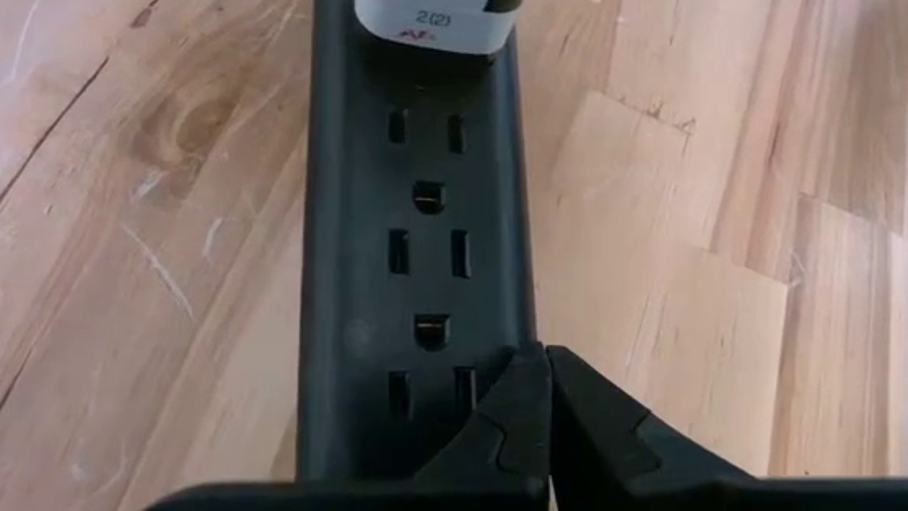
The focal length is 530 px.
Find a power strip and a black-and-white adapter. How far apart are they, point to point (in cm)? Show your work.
Power strip: pixel (415, 259), depth ≈ 11.1 cm
Black-and-white adapter: pixel (436, 10), depth ≈ 11.4 cm
Difference across the image ≈ 5.4 cm
Depth difference = 11.4 − 11.1 = 0.3 cm
Straight-line distance = √(difference across the image² + depth difference²) = √(5.4² + 0.3²) = 5.4 cm
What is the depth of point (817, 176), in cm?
19.0
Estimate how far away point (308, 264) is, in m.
0.111
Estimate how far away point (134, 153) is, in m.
0.129
